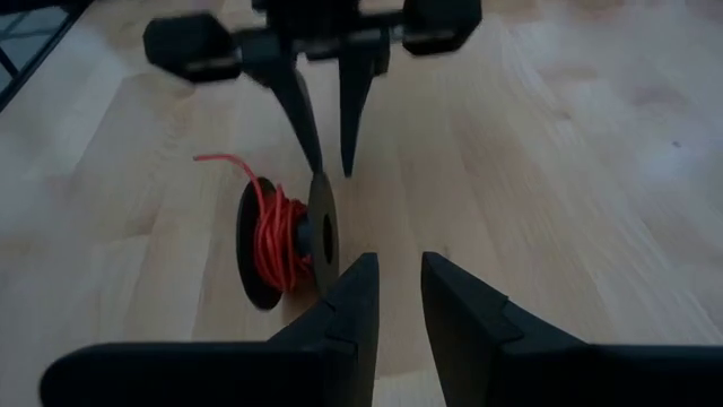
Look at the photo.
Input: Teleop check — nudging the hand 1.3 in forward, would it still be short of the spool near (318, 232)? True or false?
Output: true
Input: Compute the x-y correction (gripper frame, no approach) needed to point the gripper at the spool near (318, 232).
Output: 34 mm to the left; 20 mm down
